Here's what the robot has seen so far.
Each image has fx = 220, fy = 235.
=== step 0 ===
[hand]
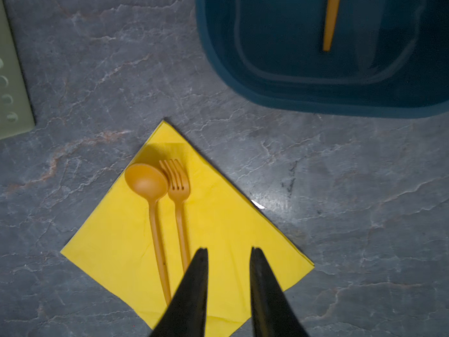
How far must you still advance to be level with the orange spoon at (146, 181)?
104 millimetres
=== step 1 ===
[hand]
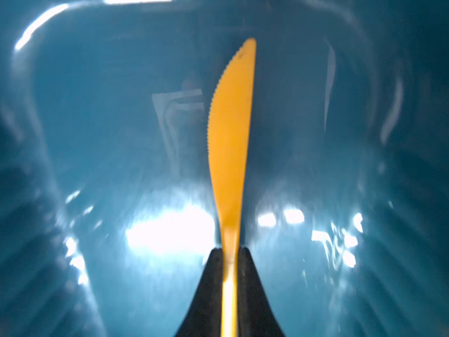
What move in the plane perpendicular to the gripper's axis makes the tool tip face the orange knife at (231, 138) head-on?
Right 2 millimetres, then up 53 millimetres
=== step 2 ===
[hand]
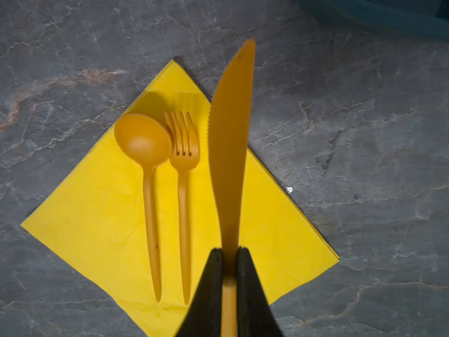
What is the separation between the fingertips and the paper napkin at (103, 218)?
146 millimetres
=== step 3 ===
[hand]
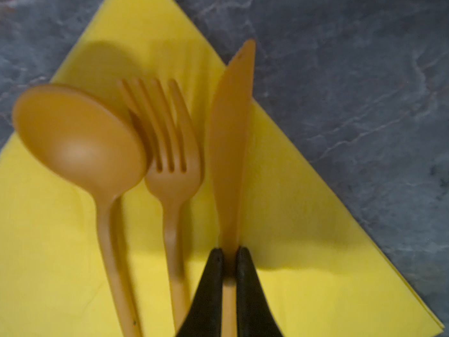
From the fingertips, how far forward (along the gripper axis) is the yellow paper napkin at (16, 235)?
11 millimetres
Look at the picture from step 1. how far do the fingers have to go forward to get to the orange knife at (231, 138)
6 millimetres
